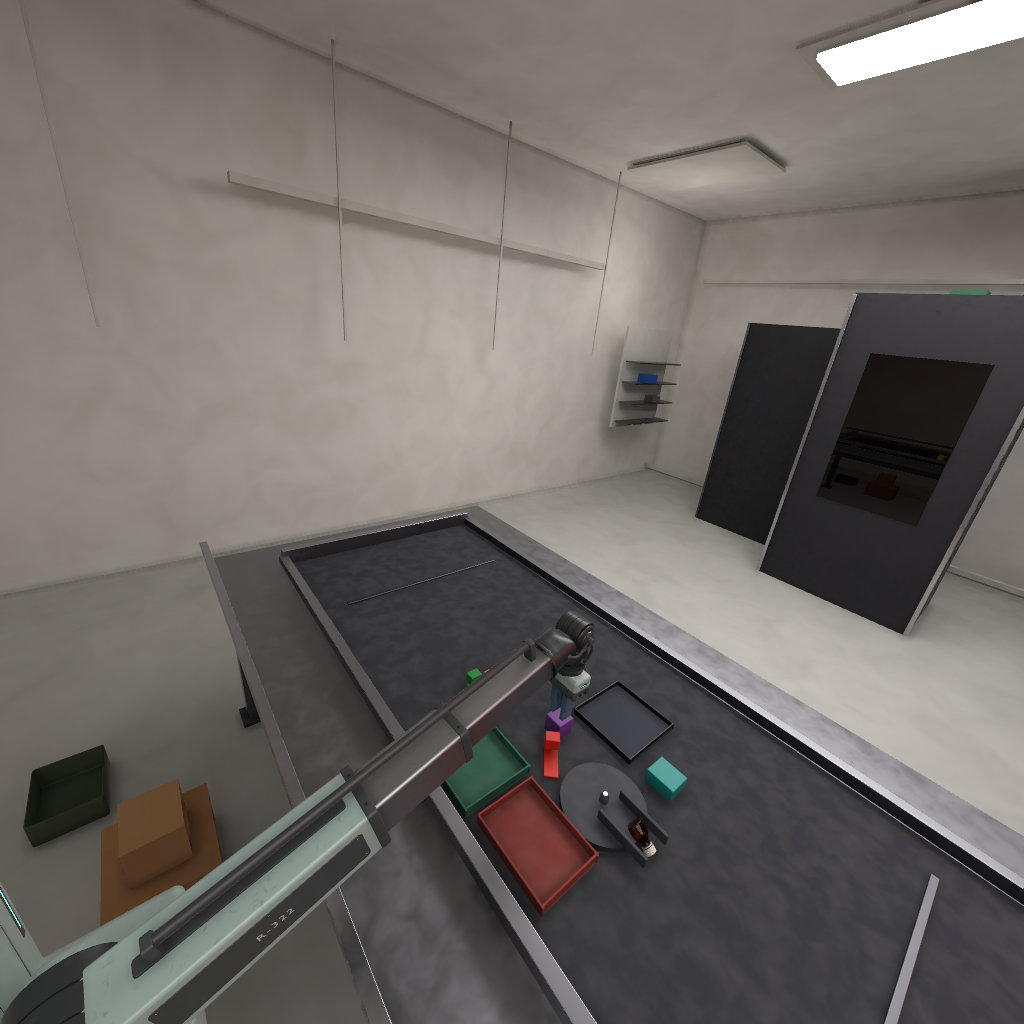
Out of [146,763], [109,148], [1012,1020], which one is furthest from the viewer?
[109,148]

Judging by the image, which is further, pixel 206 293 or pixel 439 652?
pixel 206 293

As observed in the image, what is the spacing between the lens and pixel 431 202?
134.18 inches

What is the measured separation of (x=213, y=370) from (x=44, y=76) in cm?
141.6

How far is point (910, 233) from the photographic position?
412.2cm

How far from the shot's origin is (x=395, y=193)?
3232 millimetres

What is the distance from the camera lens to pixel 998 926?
849mm

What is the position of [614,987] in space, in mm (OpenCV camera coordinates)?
(163, 757, 717)

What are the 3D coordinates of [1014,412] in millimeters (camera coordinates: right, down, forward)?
(2936, -581, 2631)

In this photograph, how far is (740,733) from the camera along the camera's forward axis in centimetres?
121.4

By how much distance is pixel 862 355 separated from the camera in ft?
10.26

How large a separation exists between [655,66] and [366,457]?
3135mm

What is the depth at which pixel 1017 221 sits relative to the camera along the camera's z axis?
363.3cm

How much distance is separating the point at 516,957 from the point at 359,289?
12.047 ft

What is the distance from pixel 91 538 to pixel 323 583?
2289 mm

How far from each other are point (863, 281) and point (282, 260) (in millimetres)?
5066

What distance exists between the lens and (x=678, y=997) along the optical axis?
0.71 m

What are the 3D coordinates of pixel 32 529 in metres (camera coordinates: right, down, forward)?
(-2.835, 0.103, 2.661)

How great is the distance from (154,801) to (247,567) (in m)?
0.77

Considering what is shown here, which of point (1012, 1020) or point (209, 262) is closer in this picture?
point (1012, 1020)

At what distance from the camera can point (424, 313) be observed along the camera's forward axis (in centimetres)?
368.2

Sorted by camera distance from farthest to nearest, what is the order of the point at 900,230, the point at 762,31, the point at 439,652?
the point at 900,230 → the point at 762,31 → the point at 439,652

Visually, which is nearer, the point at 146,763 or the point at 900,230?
the point at 146,763
